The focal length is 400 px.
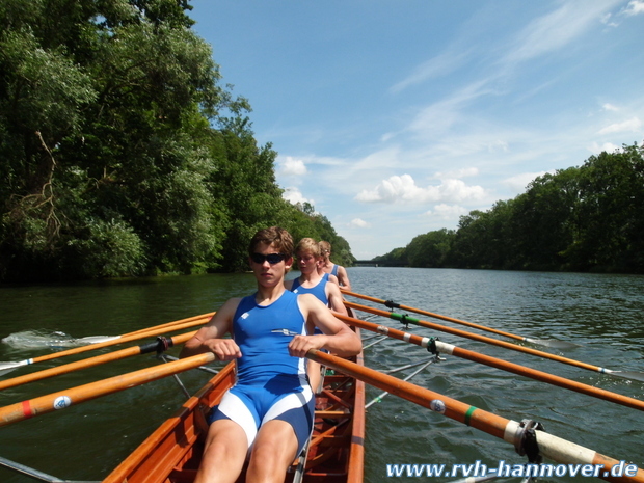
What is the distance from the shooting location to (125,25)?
727 inches

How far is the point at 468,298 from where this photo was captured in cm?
2009

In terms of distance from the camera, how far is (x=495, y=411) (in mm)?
5367

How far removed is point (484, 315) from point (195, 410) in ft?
41.2

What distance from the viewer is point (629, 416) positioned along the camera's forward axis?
5.25m

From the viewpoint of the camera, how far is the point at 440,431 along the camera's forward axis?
15.4 ft

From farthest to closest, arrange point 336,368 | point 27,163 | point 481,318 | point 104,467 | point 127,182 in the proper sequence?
point 127,182, point 27,163, point 481,318, point 104,467, point 336,368

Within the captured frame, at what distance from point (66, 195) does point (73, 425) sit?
14612 mm

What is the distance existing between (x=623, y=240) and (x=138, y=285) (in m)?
52.3

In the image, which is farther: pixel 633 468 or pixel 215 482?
pixel 215 482

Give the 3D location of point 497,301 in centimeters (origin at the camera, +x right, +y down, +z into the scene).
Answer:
(798, 275, 1842)

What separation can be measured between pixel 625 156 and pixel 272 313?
6049 centimetres

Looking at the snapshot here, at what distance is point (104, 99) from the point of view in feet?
62.4

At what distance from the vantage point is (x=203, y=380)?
6297 millimetres

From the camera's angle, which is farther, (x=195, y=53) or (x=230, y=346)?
(x=195, y=53)

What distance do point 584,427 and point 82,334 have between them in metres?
9.01

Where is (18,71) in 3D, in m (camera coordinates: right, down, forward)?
(-10.23, -5.74, 13.60)

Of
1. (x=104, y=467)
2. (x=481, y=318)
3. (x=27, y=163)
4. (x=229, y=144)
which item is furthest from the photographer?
(x=229, y=144)

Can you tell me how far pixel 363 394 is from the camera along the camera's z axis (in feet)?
13.8

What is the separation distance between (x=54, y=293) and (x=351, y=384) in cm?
1450

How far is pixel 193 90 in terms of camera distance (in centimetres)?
1789

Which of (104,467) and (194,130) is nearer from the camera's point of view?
(104,467)

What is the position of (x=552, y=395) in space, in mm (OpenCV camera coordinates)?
(3420, 2285, 6004)
